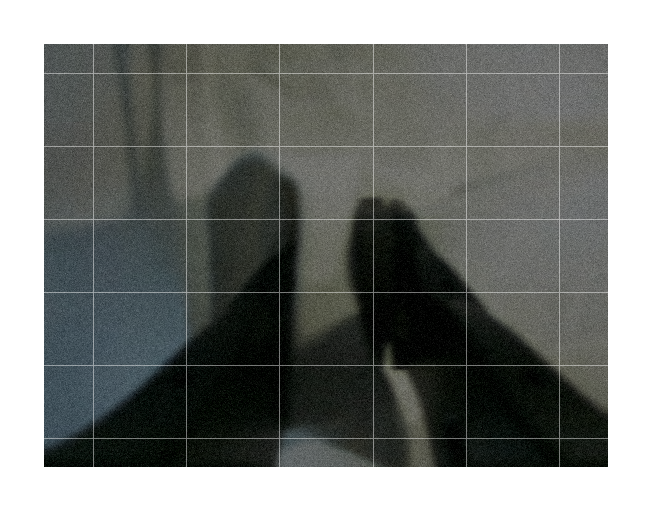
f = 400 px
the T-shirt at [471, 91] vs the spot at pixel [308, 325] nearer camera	the spot at pixel [308, 325]
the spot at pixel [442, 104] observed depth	16.4 cm
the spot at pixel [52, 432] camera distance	12.2 cm
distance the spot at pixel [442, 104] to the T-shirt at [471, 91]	1.6 cm
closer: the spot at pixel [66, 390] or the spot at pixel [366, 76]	the spot at pixel [66, 390]
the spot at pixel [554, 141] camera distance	17.3 cm
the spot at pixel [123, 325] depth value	12.9 cm
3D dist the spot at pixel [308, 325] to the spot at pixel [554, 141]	15.2 cm
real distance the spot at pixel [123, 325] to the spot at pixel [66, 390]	2.3 cm
